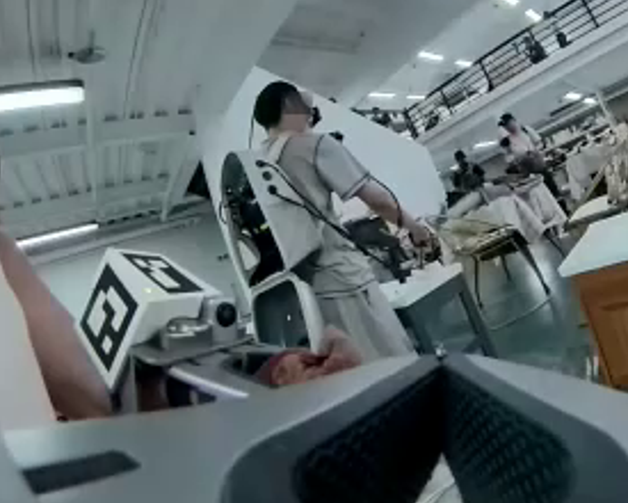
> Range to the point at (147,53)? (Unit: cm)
The camera is 255.5 cm from the point at (147,53).
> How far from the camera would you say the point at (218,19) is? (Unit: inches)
Roughly 93.6 in from the viewpoint.
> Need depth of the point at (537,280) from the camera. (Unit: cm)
209.8 cm, roughly.
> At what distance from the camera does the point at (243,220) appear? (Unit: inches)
I'd say 55.5 in.
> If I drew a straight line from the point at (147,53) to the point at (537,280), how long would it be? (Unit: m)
Roughly 3.454 m in a straight line.
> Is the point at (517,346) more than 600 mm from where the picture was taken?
Yes
